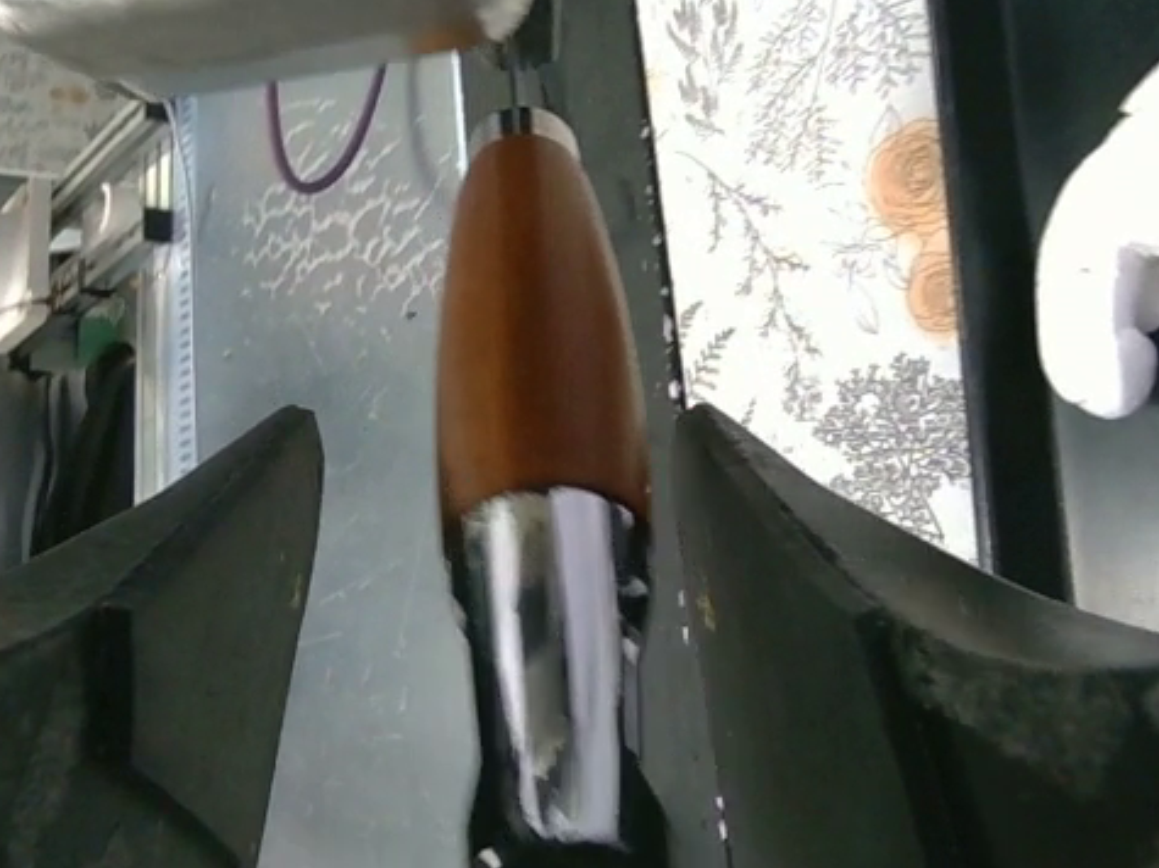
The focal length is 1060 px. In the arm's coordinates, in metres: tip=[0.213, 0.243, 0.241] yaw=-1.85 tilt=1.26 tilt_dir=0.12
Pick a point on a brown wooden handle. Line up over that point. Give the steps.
Brown wooden handle: pixel (538, 408)
Where the gripper would land: (1139, 465)
Offset right in the image ≈ 0.021 m, after correcting for the viewing angle (in raw pixels, the point is left of the landing spot)
Offset up in the image ≈ 0.001 m
Image right, in the arm's axes = (cos(yaw), sin(yaw)) = (cos(-1.85), sin(-1.85)) = (-0.276, -0.961)
Image up, in the arm's axes = (-sin(yaw), cos(yaw)) = (0.961, -0.276)
Move = offset right × image right + offset up × image up = 0.021 × (-0.276, -0.961) + 0.001 × (0.961, -0.276) = (-0.005, -0.020) m
New position = tip + move = (0.213, 0.243) + (-0.005, -0.020) = (0.208, 0.223) m
Length of the move = √((-0.005)² + (-0.020)²) = 0.021 m
Lined up before moving (within 0.02 m)? 0.021 ≥ 0.02, so no
